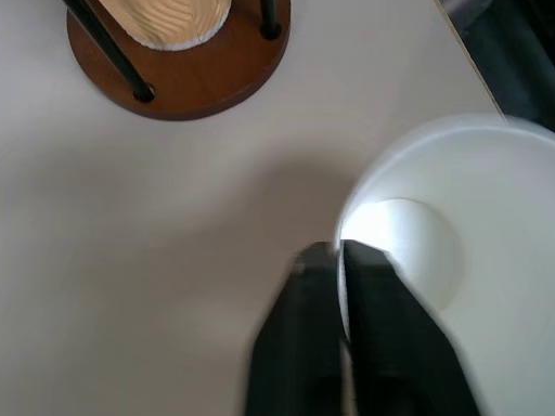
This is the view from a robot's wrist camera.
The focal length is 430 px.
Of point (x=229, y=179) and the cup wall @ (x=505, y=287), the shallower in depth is the cup wall @ (x=505, y=287).
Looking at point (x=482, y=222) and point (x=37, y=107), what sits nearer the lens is point (x=482, y=222).
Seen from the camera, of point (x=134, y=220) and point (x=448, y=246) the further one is point (x=134, y=220).
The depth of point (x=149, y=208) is 18.3 cm.
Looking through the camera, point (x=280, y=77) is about 19.4 cm away.
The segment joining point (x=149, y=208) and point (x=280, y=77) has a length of 8.2 cm.
